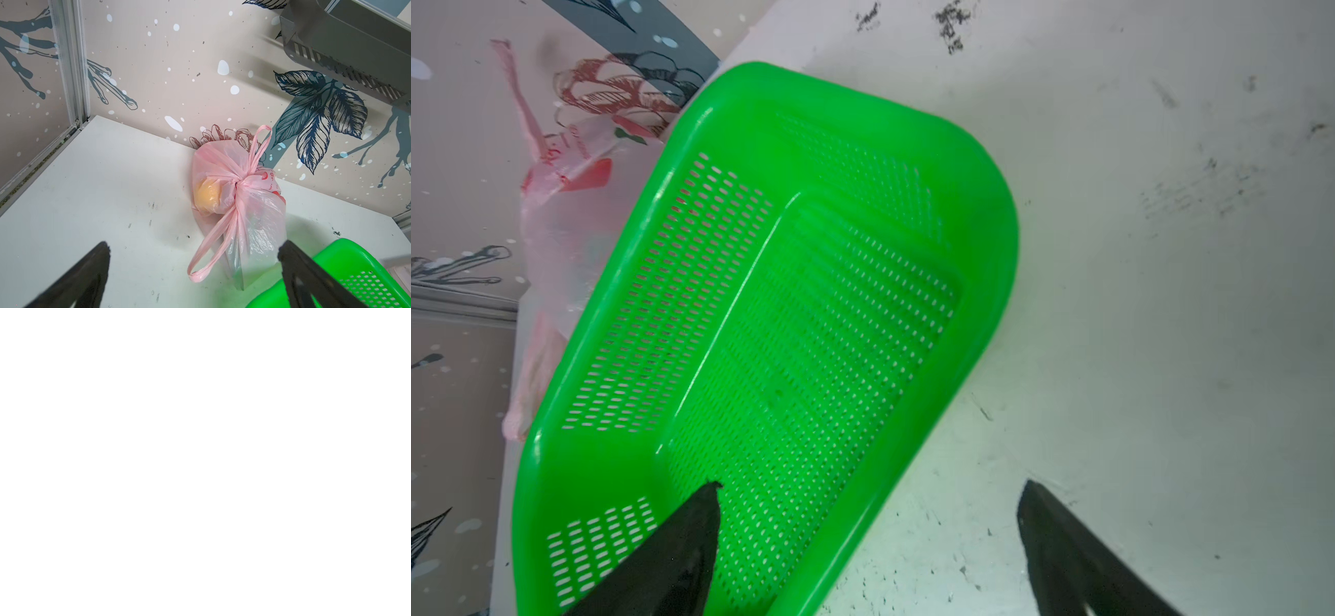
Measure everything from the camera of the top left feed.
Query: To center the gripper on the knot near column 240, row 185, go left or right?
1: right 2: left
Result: 1
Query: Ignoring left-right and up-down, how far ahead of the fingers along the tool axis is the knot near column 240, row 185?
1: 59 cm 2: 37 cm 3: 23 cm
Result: 3
